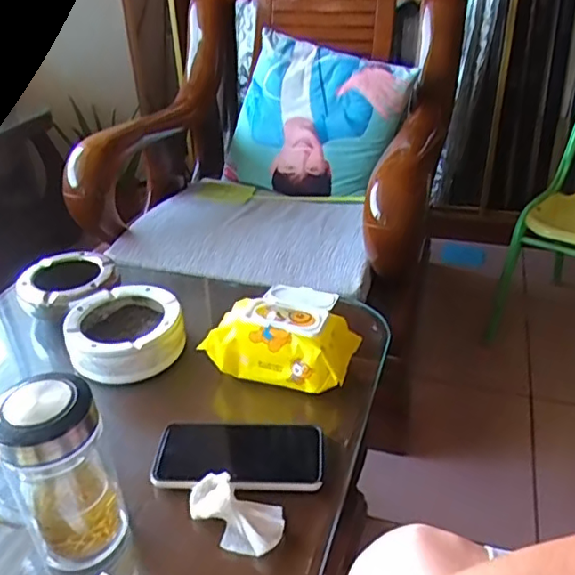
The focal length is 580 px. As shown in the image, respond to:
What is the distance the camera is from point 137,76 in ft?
7.022

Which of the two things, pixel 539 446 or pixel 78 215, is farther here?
pixel 539 446

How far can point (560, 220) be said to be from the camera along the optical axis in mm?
1205

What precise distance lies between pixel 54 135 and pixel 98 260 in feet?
4.076

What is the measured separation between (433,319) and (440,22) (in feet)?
2.408

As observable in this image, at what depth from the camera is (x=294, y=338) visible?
64.8cm

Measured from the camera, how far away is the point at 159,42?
2106 mm

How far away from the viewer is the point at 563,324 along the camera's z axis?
1.421m

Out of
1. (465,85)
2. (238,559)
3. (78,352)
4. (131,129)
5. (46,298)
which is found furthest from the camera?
(465,85)

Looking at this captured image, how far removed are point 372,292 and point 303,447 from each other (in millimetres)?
556

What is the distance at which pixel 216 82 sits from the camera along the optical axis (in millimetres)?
1630

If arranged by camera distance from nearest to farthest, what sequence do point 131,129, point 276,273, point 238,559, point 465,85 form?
1. point 238,559
2. point 276,273
3. point 131,129
4. point 465,85

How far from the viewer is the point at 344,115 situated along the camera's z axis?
4.393 ft

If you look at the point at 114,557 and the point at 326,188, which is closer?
the point at 114,557

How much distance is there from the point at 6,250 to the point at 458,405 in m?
1.571

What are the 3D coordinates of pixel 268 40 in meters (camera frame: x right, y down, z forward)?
(-0.047, -0.601, 1.421)

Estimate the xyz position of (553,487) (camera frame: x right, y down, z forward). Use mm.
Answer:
(598, 450, 1314)

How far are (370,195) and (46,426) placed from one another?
0.719 metres

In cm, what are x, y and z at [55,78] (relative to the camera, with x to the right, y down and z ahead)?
(-77.1, -69.4, 194.0)

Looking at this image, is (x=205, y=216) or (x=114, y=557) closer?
(x=114, y=557)

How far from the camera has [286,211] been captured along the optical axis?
4.279 feet

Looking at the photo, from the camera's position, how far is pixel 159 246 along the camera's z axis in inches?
46.15

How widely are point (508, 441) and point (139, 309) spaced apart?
2.941 ft
